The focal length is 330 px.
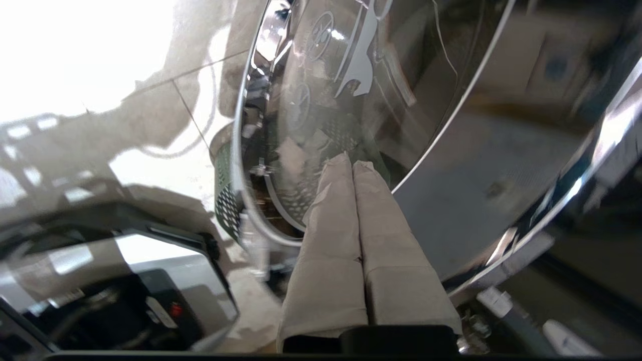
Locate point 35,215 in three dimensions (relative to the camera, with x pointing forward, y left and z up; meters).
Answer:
(0.775, 0.691, -0.078)

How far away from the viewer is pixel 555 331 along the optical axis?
53.5cm

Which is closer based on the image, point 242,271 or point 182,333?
point 182,333

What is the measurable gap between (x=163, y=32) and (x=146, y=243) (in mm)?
490

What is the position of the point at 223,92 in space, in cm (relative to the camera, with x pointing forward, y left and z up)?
(86.2, 26.0, 24.4)

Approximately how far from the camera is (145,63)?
76.8cm

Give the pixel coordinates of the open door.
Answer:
(451,100)

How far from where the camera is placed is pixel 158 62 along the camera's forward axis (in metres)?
0.777

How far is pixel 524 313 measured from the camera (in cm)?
58.8

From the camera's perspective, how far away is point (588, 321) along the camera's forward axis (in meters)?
0.476

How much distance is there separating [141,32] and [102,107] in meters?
0.200

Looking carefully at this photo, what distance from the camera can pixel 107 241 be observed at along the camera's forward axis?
2.242 feet

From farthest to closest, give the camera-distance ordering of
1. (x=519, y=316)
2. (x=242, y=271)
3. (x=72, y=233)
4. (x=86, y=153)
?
(x=242, y=271) → (x=86, y=153) → (x=72, y=233) → (x=519, y=316)

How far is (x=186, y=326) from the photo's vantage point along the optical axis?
0.807m

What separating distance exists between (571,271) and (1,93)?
1.139m

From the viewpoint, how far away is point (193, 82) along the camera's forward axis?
82.5cm

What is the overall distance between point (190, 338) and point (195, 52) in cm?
72.4

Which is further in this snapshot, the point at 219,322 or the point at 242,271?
the point at 242,271
